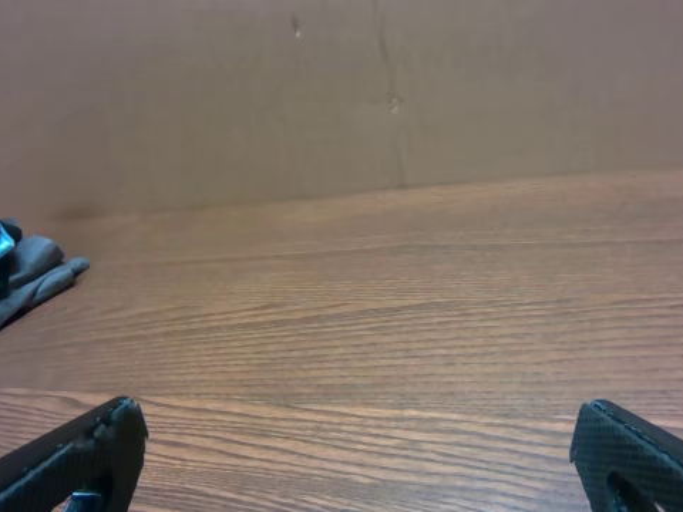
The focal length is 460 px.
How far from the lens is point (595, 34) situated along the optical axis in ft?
1.584

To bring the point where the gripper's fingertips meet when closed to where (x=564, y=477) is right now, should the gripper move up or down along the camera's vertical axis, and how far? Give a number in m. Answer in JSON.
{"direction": "down", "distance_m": 0.089}

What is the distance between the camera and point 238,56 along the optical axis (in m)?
0.587

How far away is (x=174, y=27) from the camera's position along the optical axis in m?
0.586

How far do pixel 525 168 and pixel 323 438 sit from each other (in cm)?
43.5

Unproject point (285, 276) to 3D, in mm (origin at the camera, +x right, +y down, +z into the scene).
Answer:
(-60, 22, 501)

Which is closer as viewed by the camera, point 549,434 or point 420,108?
point 549,434

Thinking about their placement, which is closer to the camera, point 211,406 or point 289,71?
point 211,406

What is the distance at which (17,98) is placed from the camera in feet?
2.297

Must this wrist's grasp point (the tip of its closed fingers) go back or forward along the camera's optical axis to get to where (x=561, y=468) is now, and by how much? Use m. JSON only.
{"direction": "forward", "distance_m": 0.162}

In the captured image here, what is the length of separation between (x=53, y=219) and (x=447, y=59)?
2.333 ft

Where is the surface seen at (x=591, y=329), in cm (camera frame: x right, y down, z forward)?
(18.9, 5.6, 34.1)

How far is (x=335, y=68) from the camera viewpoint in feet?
1.865

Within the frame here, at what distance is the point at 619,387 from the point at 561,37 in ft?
1.268

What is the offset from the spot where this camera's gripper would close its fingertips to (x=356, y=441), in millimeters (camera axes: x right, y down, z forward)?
(7, 87, 208)

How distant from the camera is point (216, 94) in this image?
0.623 m

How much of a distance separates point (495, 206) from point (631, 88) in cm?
19.8

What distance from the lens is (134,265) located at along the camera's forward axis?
605 mm

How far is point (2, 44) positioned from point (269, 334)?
23.55 inches

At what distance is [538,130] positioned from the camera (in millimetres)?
550

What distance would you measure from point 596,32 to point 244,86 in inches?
16.59

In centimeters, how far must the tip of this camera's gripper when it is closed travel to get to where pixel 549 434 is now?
23.2

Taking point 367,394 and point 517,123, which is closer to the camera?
point 367,394

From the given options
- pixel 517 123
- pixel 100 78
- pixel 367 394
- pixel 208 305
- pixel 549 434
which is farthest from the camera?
pixel 100 78

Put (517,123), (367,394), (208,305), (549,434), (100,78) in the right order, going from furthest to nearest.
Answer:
(100,78)
(517,123)
(208,305)
(367,394)
(549,434)

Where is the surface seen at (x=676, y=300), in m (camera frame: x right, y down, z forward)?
(0.261, 0.035, 0.346)

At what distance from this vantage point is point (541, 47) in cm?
50.3
